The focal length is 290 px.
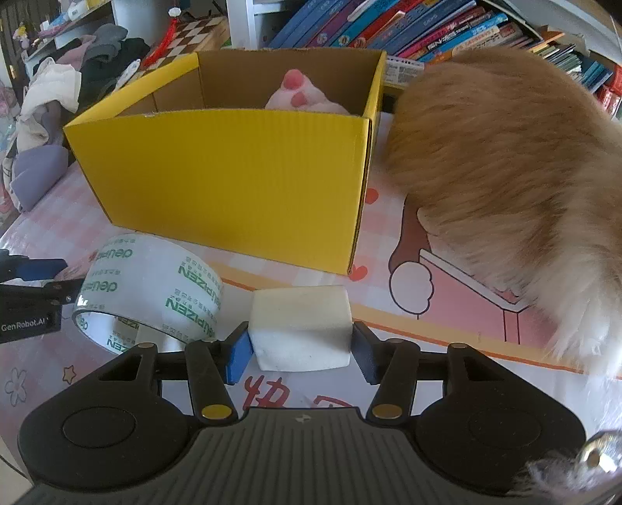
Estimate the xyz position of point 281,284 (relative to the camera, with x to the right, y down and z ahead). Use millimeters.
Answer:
(-13, 18, 205)

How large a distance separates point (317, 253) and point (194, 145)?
0.345ft

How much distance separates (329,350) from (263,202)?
96mm

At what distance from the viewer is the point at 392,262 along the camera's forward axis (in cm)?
21.5

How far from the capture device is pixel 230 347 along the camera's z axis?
10.3cm

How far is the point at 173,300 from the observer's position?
0.393 feet

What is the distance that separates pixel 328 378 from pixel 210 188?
138 mm

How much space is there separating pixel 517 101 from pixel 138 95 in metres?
0.351

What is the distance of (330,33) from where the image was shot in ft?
1.298

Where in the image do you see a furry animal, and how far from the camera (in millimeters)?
(505, 187), 180 millimeters

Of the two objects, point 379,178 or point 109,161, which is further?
point 379,178

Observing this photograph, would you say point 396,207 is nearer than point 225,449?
No

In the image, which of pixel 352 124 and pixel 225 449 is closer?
pixel 225 449

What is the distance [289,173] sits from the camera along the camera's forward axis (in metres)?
0.154

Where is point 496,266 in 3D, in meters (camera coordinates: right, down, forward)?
(0.156, 0.006, 0.193)

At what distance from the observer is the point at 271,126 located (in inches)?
5.21

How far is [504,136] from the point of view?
6.75 inches

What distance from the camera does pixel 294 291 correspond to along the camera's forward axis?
139mm
